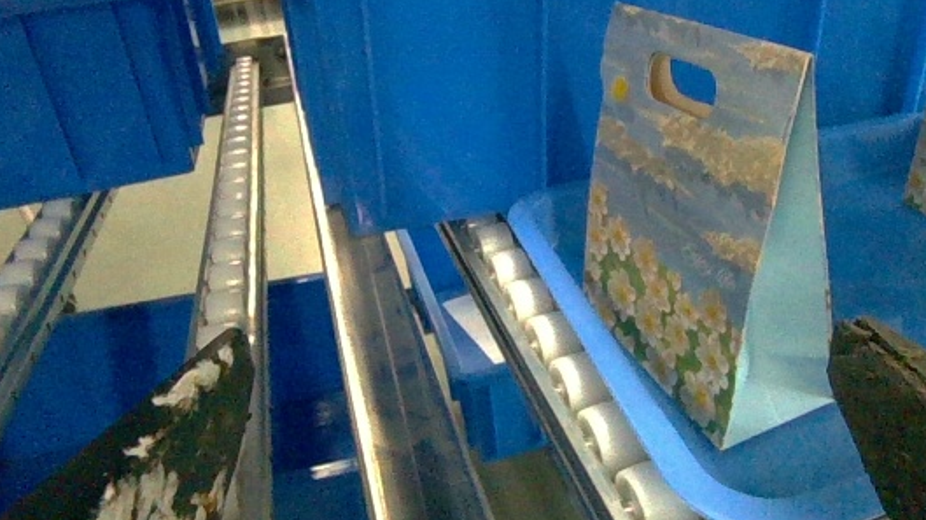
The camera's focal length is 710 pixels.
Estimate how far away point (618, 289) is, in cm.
33.2
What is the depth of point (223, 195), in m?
0.579
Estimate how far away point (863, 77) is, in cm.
49.0
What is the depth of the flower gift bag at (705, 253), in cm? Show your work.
Physical size: about 15.8 cm
Edge pixels: (701, 25), (709, 438)
Apparent size = sqrt((709 - 701)^2 + (438 - 25)^2) = 413 px
Distance from the camera = focal length * physical size / apparent size = 710 * 15.8 / 413 = 27.2 cm
